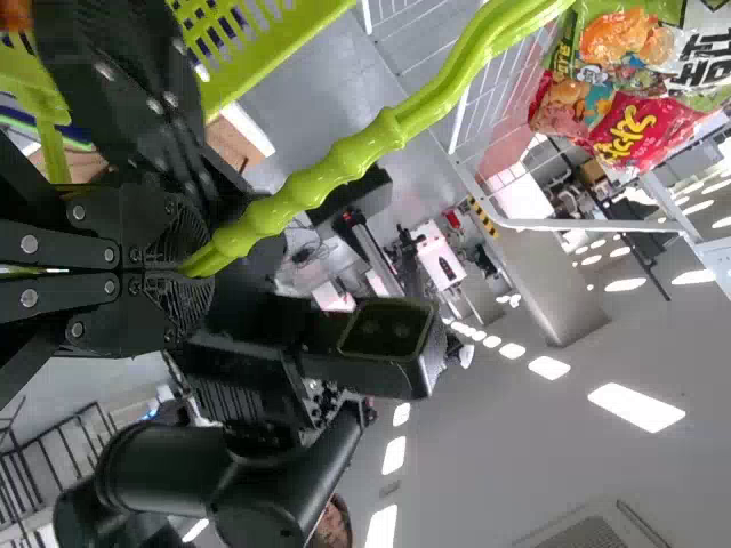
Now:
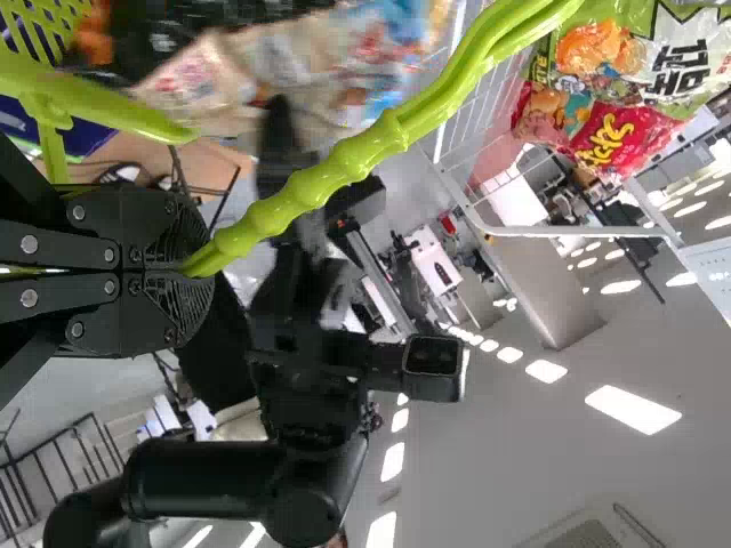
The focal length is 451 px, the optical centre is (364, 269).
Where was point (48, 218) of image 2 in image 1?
on the gripper
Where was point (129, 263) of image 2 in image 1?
on the gripper
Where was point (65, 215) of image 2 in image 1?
on the gripper
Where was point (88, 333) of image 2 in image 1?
on the gripper
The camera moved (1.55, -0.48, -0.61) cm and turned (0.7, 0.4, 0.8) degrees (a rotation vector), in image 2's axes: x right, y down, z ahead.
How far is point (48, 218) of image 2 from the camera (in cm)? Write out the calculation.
Match in image 1: it moves with the camera, so can't triangulate
Depth ≈ 11.9 cm
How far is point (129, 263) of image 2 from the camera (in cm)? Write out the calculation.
Match in image 1: it moves with the camera, so can't triangulate
Depth ≈ 14.7 cm
